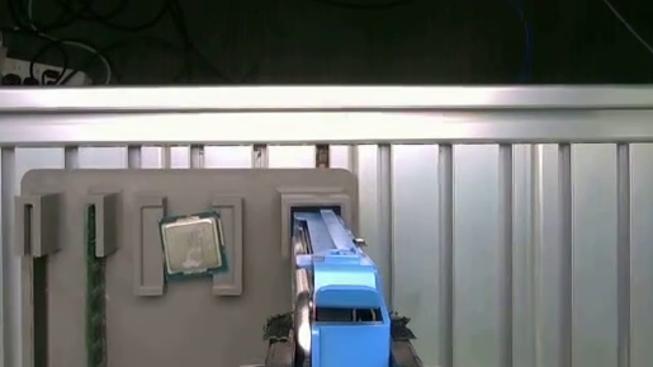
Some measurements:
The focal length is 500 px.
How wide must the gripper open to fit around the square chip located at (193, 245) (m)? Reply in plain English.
A gripper closing on the square chip located at (193, 245) needs an opening of about 0.036m.
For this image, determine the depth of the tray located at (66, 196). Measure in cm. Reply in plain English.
The distance between the lens and the tray located at (66, 196) is 30.6cm.
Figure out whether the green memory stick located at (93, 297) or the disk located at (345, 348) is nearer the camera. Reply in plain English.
Depth-wise, of the disk located at (345, 348) and the green memory stick located at (93, 297), the nearer is the disk.
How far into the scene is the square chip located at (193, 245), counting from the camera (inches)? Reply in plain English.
In this image, the depth of the square chip located at (193, 245) is roughly 11.7in.
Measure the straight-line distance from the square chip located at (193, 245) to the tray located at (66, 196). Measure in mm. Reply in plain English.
distance from the square chip located at (193, 245) to the tray located at (66, 196) is roughly 85mm
